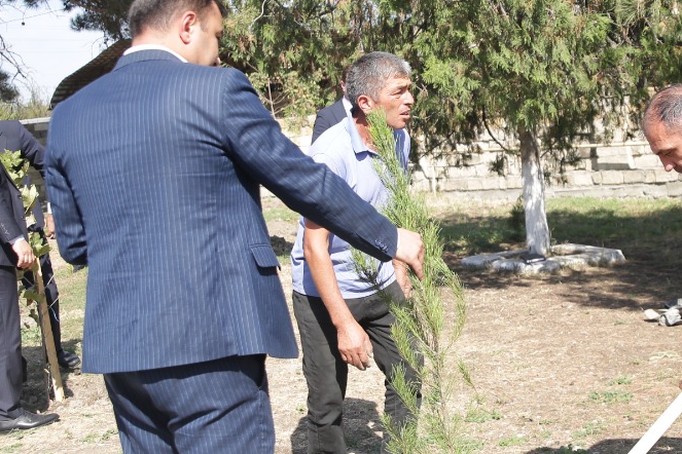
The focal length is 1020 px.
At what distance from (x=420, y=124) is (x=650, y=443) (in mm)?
7405

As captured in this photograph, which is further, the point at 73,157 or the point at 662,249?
the point at 662,249

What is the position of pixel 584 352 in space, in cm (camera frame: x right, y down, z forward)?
(176, 91, 721)

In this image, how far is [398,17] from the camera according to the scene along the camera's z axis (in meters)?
10.5

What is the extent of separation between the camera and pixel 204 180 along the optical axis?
268 centimetres

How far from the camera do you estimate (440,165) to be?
1871cm

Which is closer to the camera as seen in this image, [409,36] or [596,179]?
[409,36]

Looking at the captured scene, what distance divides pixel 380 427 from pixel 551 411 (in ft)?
3.56

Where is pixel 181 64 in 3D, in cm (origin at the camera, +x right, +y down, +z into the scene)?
(-40, -43, 272)

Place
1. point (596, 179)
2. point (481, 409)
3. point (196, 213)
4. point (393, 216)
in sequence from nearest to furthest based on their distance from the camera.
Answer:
point (196, 213) < point (393, 216) < point (481, 409) < point (596, 179)

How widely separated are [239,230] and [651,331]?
18.4ft

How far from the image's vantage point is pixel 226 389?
2.71 m

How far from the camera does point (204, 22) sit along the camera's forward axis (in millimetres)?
2898

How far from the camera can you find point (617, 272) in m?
10.3

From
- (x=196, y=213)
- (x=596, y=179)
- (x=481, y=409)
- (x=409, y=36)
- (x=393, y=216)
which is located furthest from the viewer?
(x=596, y=179)

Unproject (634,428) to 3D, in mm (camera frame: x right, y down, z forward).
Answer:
(1565, 1084, 5321)

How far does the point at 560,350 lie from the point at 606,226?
645 centimetres

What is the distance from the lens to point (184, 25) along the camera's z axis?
285cm

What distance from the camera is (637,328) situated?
306 inches

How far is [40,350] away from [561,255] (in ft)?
17.8

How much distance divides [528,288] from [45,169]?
24.7 ft

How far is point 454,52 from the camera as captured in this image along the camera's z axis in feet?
31.8

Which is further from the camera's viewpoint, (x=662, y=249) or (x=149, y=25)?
(x=662, y=249)
